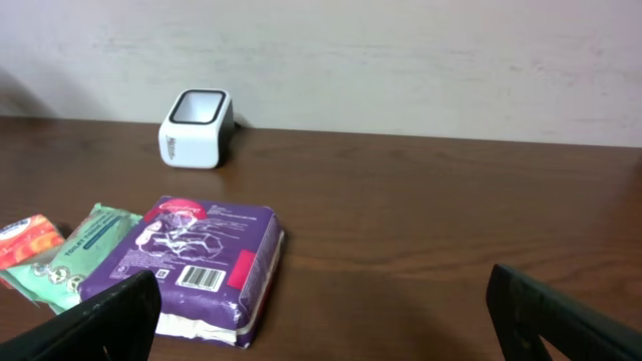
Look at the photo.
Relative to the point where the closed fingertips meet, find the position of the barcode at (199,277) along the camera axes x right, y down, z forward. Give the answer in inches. (-3.4, 1.4, 5.5)
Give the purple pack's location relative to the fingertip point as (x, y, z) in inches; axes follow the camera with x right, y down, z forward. (-3.6, 0.7, 6.6)
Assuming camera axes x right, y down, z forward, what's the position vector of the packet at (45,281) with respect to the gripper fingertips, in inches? (-8.4, 1.8, 6.2)
